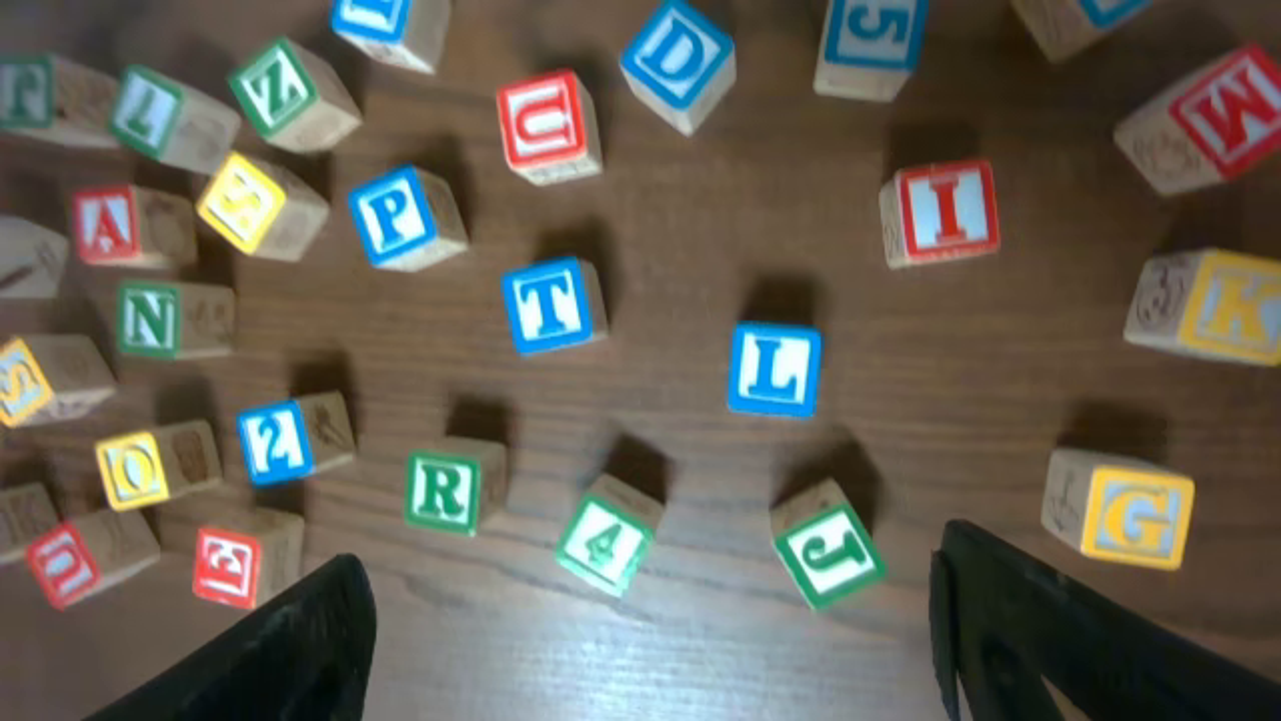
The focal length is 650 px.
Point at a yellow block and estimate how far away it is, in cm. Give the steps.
Pixel: (243, 201)
Endpoints: (220, 233), (263, 172)
Size in the image = sqrt((263 - 220)^2 + (233 - 172)^2) = 75 px
Physical size ≈ 3.1 cm
Distance from the camera = focal length * physical size / size in the image = 650 * 3.1 / 75 = 26.9 cm
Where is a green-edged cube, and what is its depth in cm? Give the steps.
Pixel: (825, 547)
Endpoints: (797, 494), (849, 594)
Size in the image = sqrt((849 - 797)^2 + (594 - 494)^2) = 113 px
Physical size ≈ 3.9 cm
Distance from the camera = focal length * physical size / size in the image = 650 * 3.9 / 113 = 22.4 cm
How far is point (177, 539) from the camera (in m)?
0.306
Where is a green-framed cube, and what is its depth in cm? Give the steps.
Pixel: (455, 471)
Endpoints: (408, 483), (506, 489)
Size in the image = sqrt((506 - 408)^2 + (489 - 483)^2) = 98 px
Physical size ≈ 3.9 cm
Distance from the camera = focal length * physical size / size in the image = 650 * 3.9 / 98 = 25.9 cm
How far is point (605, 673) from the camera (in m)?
0.275
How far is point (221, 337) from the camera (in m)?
0.286
